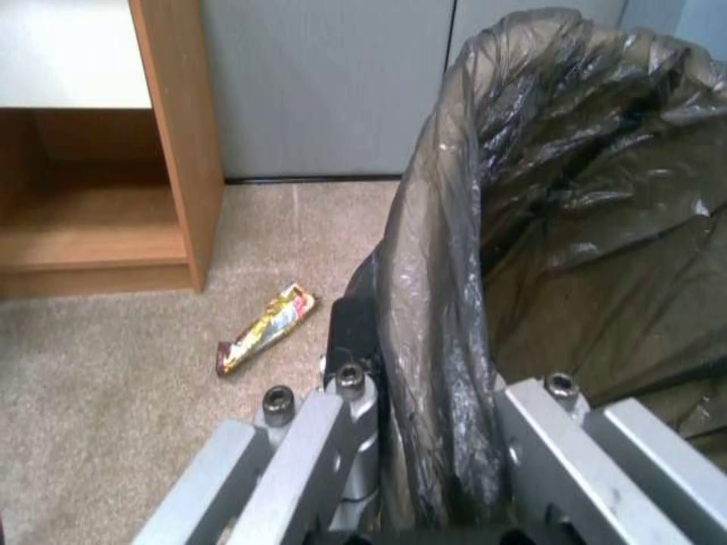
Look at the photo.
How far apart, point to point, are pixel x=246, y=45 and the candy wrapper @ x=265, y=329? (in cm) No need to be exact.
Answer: 47 cm
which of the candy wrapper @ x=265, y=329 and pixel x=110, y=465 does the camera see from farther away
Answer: the candy wrapper @ x=265, y=329
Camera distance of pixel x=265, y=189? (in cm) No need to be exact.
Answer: 95 cm
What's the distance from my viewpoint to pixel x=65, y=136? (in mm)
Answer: 822 mm
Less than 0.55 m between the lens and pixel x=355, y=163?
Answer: nope
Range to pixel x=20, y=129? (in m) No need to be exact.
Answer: 0.76 m
